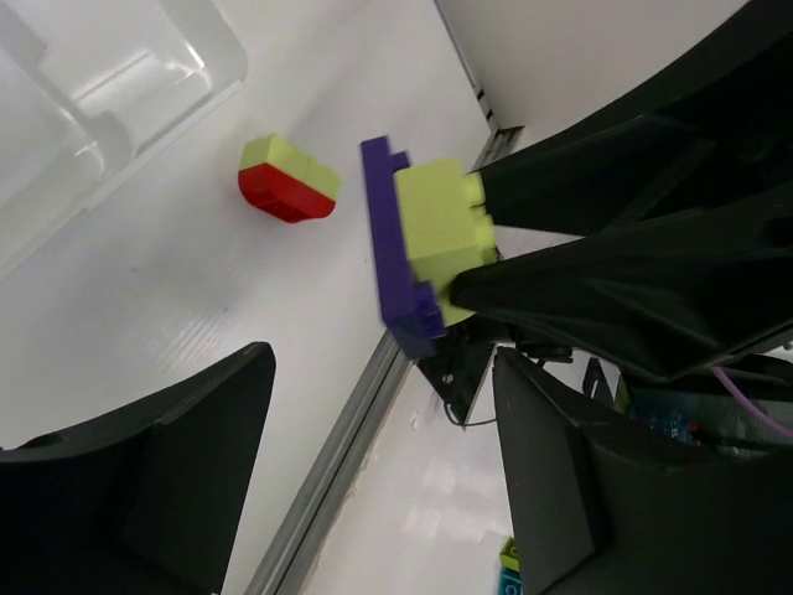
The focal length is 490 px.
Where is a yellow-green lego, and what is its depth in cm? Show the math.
Pixel: (447, 226)
Endpoints: (406, 252), (493, 230)
Apparent span = √((493 - 406)² + (252 - 230)²) = 90 px
True span ≈ 2.5 cm
Distance from the camera = focal length · true span / apparent span = 490 · 2.5 / 90 = 13.6 cm
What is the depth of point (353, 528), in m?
0.40
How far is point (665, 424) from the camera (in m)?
4.01
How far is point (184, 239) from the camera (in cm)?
29.8
